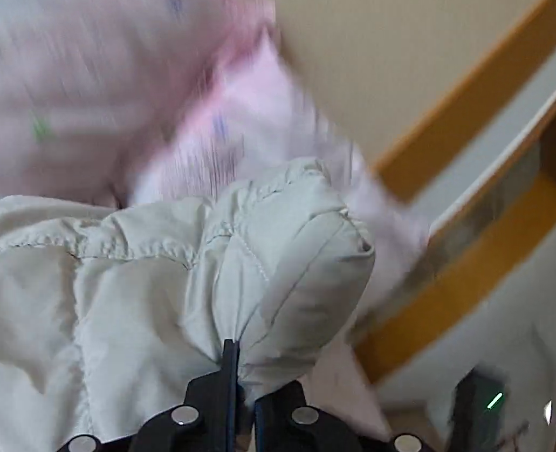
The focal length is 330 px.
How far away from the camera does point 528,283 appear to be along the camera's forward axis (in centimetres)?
172.5

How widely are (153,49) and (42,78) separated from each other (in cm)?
13.4

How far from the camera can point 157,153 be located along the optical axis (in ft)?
1.396

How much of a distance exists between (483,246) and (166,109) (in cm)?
189.6

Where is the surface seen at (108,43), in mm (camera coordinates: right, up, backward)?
(-179, 212, -294)

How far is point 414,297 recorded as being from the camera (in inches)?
73.05

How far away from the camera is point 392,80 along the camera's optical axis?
0.580m

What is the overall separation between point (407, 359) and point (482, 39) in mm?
1653

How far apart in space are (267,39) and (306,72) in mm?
133

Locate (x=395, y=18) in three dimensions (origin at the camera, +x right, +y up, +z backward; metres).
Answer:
(0.223, 0.388, -0.497)

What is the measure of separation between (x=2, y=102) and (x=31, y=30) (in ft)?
0.274

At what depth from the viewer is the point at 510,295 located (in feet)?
5.620

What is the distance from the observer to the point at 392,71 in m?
0.568

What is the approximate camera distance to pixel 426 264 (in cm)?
175.7

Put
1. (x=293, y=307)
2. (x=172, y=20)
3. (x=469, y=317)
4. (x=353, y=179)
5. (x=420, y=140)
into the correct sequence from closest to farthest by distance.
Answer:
(x=293, y=307) < (x=172, y=20) < (x=353, y=179) < (x=420, y=140) < (x=469, y=317)

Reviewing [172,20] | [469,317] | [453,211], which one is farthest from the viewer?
[469,317]

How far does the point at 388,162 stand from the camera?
70.2cm

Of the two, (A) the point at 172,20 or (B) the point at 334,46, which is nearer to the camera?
(A) the point at 172,20

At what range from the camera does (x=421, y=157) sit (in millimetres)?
732

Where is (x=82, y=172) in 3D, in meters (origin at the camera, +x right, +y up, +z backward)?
(-0.230, 0.071, -0.345)

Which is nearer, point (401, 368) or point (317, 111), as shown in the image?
point (317, 111)

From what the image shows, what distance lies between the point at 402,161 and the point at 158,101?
0.544 meters

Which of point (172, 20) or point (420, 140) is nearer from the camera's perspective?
point (172, 20)
